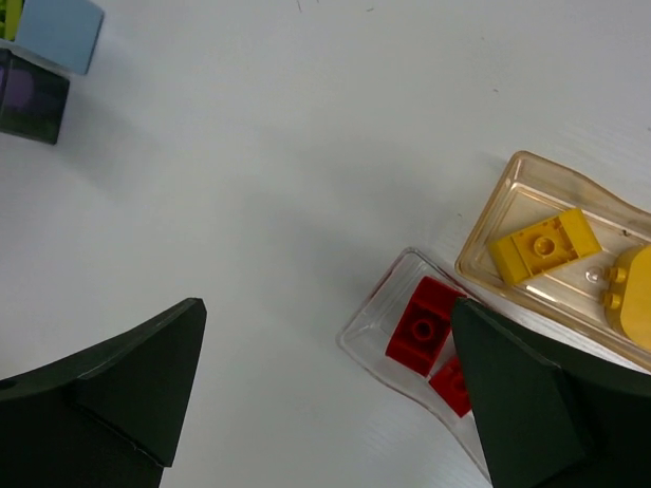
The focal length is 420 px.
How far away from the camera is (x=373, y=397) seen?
0.318 meters

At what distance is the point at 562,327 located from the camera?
0.275m

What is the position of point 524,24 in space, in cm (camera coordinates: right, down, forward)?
(14.3, -15.7, 29.3)

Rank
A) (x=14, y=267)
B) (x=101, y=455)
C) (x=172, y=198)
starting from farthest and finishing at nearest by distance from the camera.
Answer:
1. (x=14, y=267)
2. (x=172, y=198)
3. (x=101, y=455)

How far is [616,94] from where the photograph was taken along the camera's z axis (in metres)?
0.270

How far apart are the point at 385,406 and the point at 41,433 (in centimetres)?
28.1

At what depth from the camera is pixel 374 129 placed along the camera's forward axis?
32.9 cm

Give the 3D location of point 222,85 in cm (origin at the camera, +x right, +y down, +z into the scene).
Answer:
(-9.4, -14.6, 38.4)

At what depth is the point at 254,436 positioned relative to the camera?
1.159 feet

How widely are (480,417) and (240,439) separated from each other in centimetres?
29.0

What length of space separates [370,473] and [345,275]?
0.507ft

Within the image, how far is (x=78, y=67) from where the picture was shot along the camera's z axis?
0.438 meters

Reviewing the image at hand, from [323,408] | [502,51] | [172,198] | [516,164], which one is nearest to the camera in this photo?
[516,164]

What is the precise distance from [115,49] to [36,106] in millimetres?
101

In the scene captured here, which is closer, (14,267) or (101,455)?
(101,455)

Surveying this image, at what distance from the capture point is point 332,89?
0.344m

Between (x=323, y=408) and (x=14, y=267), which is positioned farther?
(x=14, y=267)

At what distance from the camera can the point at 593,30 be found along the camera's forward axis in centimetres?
27.7

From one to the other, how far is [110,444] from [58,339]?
434 millimetres

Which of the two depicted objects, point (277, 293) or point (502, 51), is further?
point (277, 293)

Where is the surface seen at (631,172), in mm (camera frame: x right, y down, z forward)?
(200, -47, 265)

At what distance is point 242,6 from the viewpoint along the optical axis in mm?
381

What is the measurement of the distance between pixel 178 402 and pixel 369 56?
0.300m
